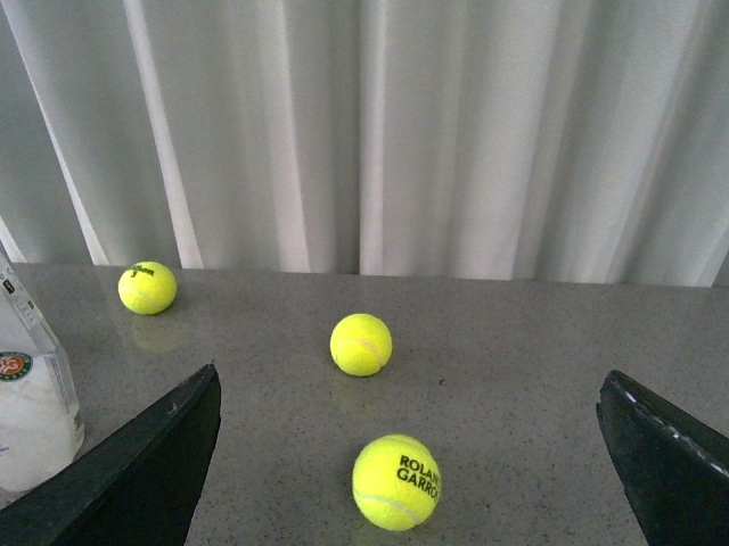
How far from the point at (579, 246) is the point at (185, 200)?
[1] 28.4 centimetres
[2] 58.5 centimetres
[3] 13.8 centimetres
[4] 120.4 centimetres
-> [2]
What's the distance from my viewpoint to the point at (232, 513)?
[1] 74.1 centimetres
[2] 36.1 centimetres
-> [2]
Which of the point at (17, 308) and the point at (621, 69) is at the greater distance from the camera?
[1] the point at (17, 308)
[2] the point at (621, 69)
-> [2]
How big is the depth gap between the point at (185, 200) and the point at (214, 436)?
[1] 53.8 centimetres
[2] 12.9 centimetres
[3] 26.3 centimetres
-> [1]
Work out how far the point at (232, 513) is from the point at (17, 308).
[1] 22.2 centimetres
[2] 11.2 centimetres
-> [1]
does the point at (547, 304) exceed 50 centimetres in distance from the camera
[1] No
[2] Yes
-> [2]
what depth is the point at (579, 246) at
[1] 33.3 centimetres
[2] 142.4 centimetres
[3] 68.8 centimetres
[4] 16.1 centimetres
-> [3]
